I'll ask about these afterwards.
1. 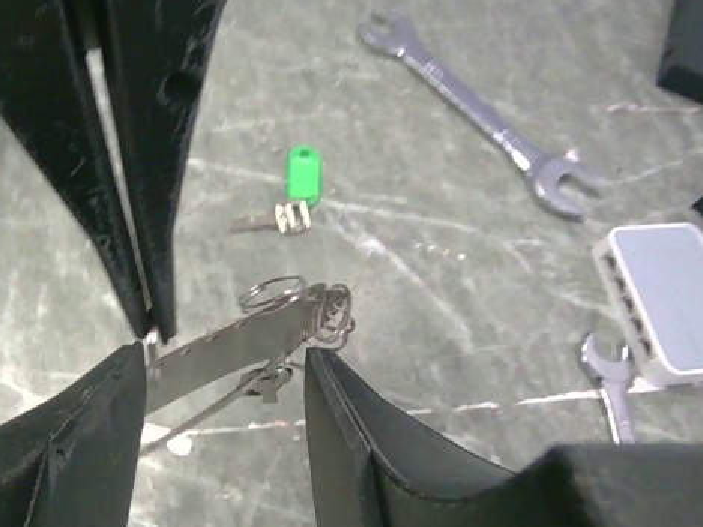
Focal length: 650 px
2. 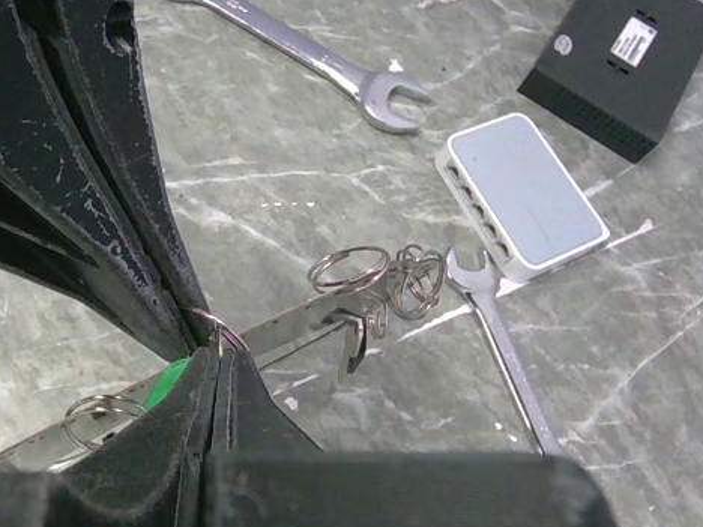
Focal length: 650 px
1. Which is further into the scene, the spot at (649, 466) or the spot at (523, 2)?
The spot at (523, 2), it's more distant.
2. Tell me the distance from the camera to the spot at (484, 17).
Estimated at 530 millimeters.
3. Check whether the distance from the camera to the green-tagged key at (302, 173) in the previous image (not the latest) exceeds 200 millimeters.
Yes
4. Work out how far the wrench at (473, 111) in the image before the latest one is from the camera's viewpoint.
Estimated at 510 millimeters.
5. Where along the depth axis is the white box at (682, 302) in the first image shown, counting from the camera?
444 millimeters from the camera.
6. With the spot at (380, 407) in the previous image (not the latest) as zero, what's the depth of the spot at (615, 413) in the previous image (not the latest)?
It's 312 millimeters farther away.
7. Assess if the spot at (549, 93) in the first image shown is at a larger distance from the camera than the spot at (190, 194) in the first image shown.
Yes
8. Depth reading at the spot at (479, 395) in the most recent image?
Looks like 396 millimeters.
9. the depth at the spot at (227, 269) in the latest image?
That's 384 millimeters.
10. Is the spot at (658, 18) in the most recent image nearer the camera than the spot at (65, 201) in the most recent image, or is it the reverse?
the spot at (65, 201) in the most recent image
